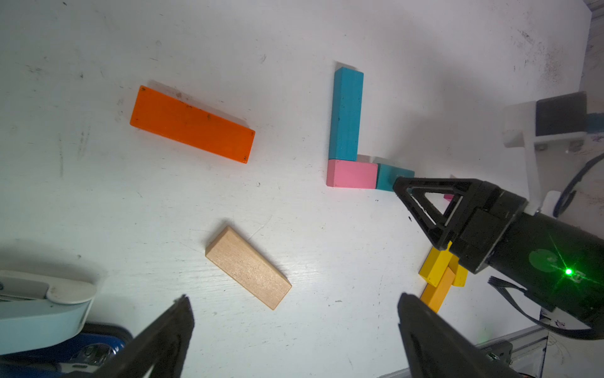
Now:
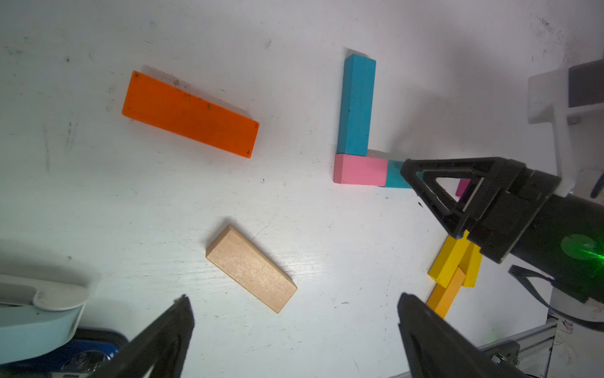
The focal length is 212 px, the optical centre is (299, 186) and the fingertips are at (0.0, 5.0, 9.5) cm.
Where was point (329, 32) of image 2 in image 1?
[320, 47]
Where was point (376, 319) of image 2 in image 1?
[369, 317]
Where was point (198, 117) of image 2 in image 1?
[199, 127]
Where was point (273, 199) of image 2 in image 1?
[268, 201]
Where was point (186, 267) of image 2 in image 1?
[187, 265]
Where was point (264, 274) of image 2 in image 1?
[260, 272]
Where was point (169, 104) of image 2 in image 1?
[172, 115]
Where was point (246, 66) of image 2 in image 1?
[243, 79]
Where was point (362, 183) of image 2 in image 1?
[353, 186]
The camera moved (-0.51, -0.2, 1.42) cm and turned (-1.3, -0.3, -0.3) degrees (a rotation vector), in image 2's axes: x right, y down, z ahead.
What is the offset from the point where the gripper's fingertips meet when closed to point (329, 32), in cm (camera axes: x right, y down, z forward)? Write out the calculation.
Same point in image 1: (320, 47)
Lens distortion: small
With the camera's turn undone = (320, 47) rotated by (1.3, 0.3, 0.3) degrees = (322, 40)
Disparity in y = 40 - 32 = 8 px, too small to triangulate
Depth ≈ 20.5 cm
Right of the camera ≈ 3.0 cm
Down from the camera ≈ -14.0 cm
Offset = (right, down, depth) - fingertips = (3.0, -14.0, 20.5) - (0.0, 5.0, 9.5) = (3.0, -19.0, 11.0) cm
Would the fingertips close on that exact spot? no
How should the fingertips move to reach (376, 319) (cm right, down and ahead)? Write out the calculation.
Same point in image 1: (369, 317)
Lens distortion: small
With the camera's turn undone = (369, 317) rotated by (1.3, 0.3, 0.3) degrees = (369, 311)
Disparity in y = 311 - 319 = -8 px, too small to triangulate
Depth ≈ 27.7 cm
Right of the camera ≈ 10.2 cm
Down from the camera ≈ 16.3 cm
Offset = (right, down, depth) - fingertips = (10.2, 16.3, 27.7) - (0.0, 5.0, 9.5) = (10.2, 11.3, 18.2) cm
Would the fingertips close on that exact spot? no
